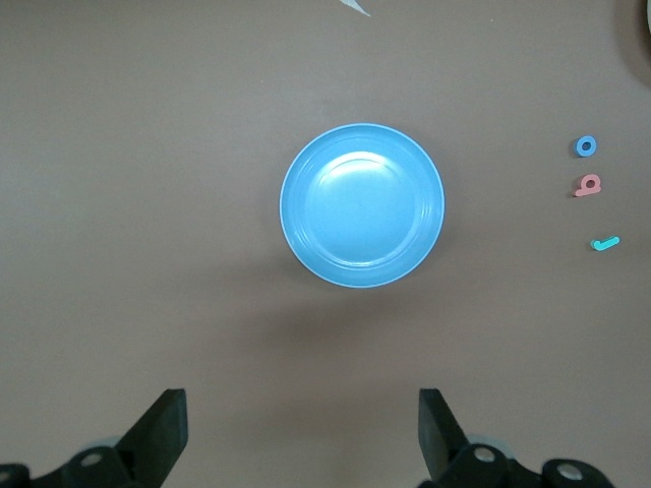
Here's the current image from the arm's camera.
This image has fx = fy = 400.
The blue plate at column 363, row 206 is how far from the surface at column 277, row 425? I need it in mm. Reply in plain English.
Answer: The blue plate at column 363, row 206 lies at a distance from the surface at column 277, row 425 of about 323mm.
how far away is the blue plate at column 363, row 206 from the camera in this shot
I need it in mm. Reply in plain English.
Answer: The camera is separated from the blue plate at column 363, row 206 by 489mm.
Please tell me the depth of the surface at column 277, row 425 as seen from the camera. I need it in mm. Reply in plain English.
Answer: Measured from the camera, the surface at column 277, row 425 is 544mm away.
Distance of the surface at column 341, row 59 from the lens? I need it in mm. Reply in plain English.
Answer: The camera sees the surface at column 341, row 59 at a depth of 466mm.
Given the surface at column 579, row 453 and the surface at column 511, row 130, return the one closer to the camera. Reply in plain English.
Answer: Measured from the camera, the closer of the surface at column 579, row 453 and the surface at column 511, row 130 is the surface at column 511, row 130.
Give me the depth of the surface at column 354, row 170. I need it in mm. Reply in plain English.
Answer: The distance between the lens and the surface at column 354, row 170 is 482mm.
